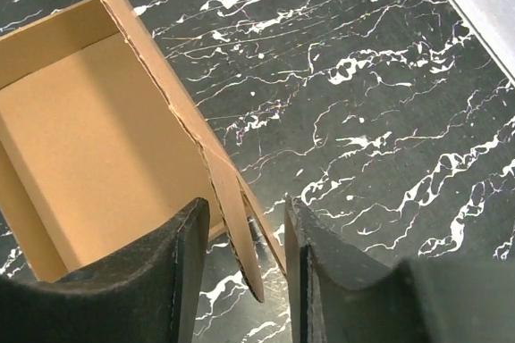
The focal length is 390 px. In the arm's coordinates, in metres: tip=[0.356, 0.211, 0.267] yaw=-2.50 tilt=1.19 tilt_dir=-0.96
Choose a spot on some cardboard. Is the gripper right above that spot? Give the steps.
Cardboard: at (97, 148)
Where the gripper would land: (233, 253)
Error right in the image ≈ -0.143 m
Error up in the image ≈ 0.106 m
Image right, in the arm's axes = (cos(yaw), sin(yaw)) = (cos(-2.50), sin(-2.50)) = (-0.801, -0.598)
Image up, in the arm's axes = (-sin(yaw), cos(yaw)) = (0.598, -0.801)
Move = error right × image right + error up × image up = -0.143 × (-0.801, -0.598) + 0.106 × (0.598, -0.801) = (0.178, 0.001) m
Goal = tip + move = (0.356, 0.211) + (0.178, 0.001) = (0.534, 0.212) m
Length of the move = √(0.178² + 0.001²) = 0.178 m
Lined up (within 0.02 m)? 0.178 ≥ 0.02, so no
